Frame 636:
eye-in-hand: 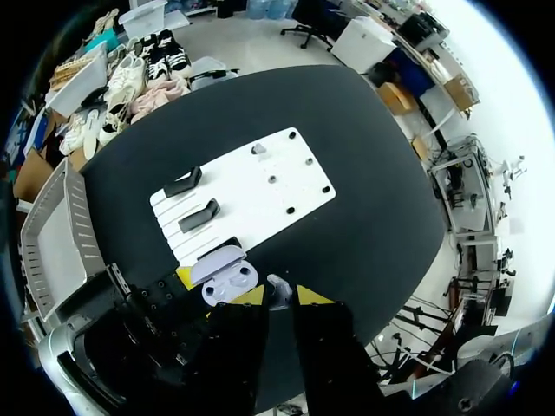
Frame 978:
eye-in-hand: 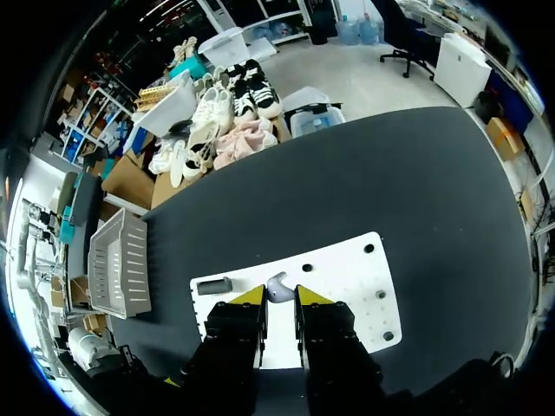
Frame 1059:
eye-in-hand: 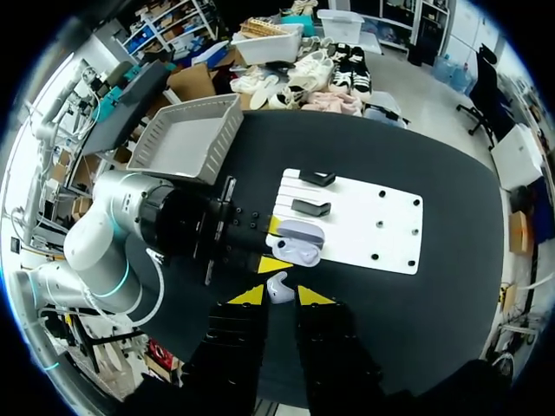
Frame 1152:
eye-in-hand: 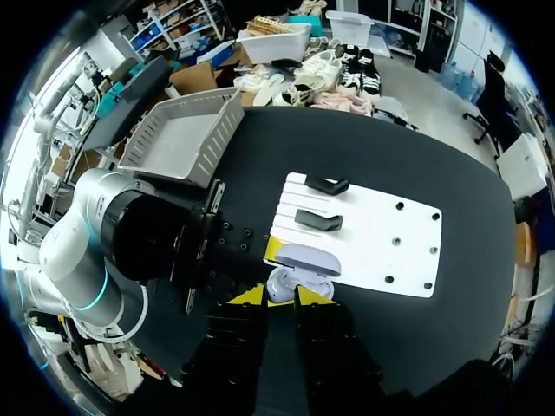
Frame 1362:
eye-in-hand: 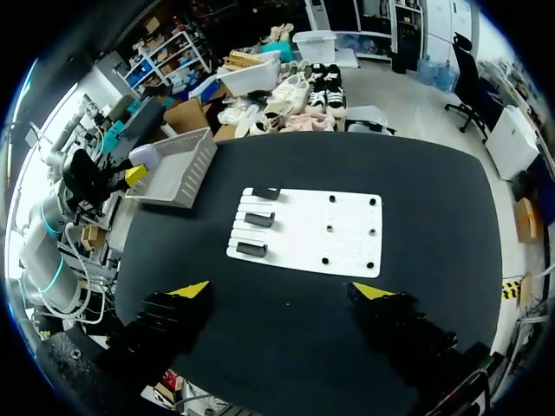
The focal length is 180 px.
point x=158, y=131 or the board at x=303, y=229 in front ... The board at x=303, y=229
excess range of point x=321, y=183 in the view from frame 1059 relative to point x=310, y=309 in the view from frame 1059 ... 24.5 cm
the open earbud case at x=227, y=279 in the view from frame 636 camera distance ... 13.5 cm
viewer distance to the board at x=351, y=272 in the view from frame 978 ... 20.7 cm
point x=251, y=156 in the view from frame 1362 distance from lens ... 46.5 cm
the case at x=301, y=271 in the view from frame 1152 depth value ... 12.2 cm
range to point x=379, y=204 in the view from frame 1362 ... 31.8 cm
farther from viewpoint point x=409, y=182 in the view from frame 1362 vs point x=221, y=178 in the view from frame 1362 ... Point x=221, y=178 in the view from frame 1362
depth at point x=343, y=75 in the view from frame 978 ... 132.4 cm
